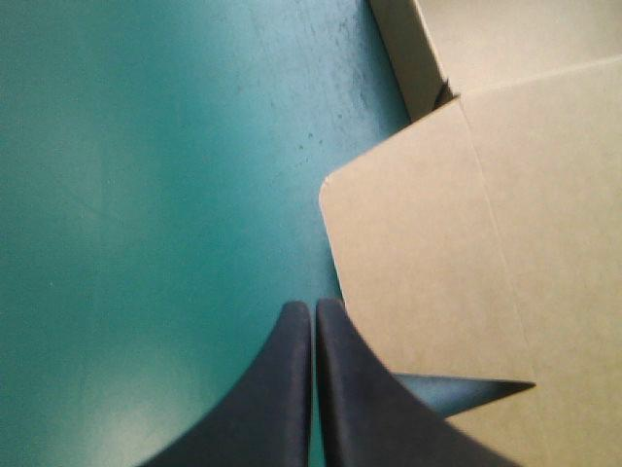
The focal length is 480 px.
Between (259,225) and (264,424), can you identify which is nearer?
(264,424)

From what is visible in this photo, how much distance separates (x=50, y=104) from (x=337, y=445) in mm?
437

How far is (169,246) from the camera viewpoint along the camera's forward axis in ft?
1.205

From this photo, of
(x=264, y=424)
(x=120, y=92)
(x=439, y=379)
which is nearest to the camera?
(x=264, y=424)

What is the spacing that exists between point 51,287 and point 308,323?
32.7 cm

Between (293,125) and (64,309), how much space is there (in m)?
0.223

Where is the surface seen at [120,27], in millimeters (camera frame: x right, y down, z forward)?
(-169, -165, 440)

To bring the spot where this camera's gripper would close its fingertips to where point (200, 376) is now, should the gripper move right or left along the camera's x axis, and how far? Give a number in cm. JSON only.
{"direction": "left", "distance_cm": 7.5}

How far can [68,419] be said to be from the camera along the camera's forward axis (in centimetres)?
33.3

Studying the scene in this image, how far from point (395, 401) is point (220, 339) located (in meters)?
0.285

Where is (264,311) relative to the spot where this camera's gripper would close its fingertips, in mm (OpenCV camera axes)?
(-32, 42, 225)

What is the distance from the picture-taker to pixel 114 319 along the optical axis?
35.2cm

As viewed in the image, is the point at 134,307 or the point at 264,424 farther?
the point at 134,307

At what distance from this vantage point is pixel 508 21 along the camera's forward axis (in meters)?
0.408

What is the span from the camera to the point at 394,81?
0.400m

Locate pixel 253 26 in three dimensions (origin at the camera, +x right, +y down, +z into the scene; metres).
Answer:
(-0.048, -0.162, 0.429)

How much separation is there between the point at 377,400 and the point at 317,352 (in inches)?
1.10

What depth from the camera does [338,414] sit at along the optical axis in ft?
0.234

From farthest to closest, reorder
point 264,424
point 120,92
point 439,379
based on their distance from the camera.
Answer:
point 120,92 → point 439,379 → point 264,424

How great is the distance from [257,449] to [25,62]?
1.561 ft

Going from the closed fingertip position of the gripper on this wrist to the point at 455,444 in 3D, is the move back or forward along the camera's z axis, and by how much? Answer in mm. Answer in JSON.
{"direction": "back", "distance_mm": 59}

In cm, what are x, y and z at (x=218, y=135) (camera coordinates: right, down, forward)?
(-7.3, -6.1, 39.6)

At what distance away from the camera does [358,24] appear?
0.421 meters

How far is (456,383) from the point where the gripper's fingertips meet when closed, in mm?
237

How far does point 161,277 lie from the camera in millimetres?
360

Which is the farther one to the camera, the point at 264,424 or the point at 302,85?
the point at 302,85

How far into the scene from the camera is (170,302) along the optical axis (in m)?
0.353
